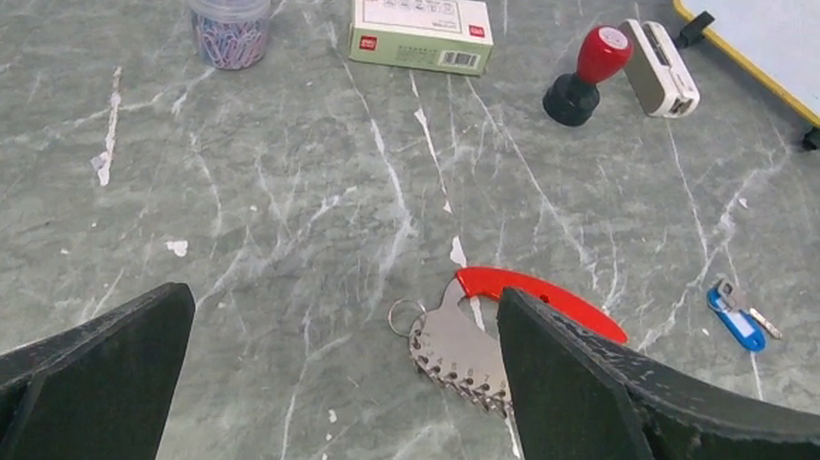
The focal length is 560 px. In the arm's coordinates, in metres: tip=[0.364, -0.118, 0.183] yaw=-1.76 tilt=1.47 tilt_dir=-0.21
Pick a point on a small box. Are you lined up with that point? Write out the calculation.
Small box: at (410, 30)
Where the gripper would land if it went straight down: (308, 448)
Offset right in the picture ≈ 0.052 m
Offset up in the picture ≈ 0.298 m
Picture right, in the arm's axes = (cos(yaw), sin(yaw)) = (cos(-1.76), sin(-1.76)) = (-0.188, -0.982)
Picture up, in the arm's axes = (-sin(yaw), cos(yaw)) = (0.982, -0.188)
Move = offset right × picture right + offset up × picture up = 0.052 × (-0.188, -0.982) + 0.298 × (0.982, -0.188) = (0.283, -0.107) m
Target = tip + move = (0.364, -0.118) + (0.283, -0.107) = (0.647, -0.225) m
Distance to move = √(0.283² + (-0.107)²) = 0.303 m
Lined up (within 0.02 m)? 0.303 ≥ 0.02, so no
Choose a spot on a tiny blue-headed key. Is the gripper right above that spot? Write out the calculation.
Tiny blue-headed key: at (739, 322)
Where the gripper would land if it went straight down: (308, 448)
Offset right in the picture ≈ 0.293 m
Offset up in the picture ≈ 0.098 m
Picture right, in the arm's axes = (cos(yaw), sin(yaw)) = (cos(-1.76), sin(-1.76)) = (-0.188, -0.982)
Picture up, in the arm's axes = (-sin(yaw), cos(yaw)) = (0.982, -0.188)
Move = offset right × picture right + offset up × picture up = 0.293 × (-0.188, -0.982) + 0.098 × (0.982, -0.188) = (0.041, -0.306) m
Target = tip + move = (0.364, -0.118) + (0.041, -0.306) = (0.405, -0.424) m
Distance to move = √(0.041² + (-0.306)²) = 0.309 m
Lined up (within 0.02 m)? 0.309 ≥ 0.02, so no
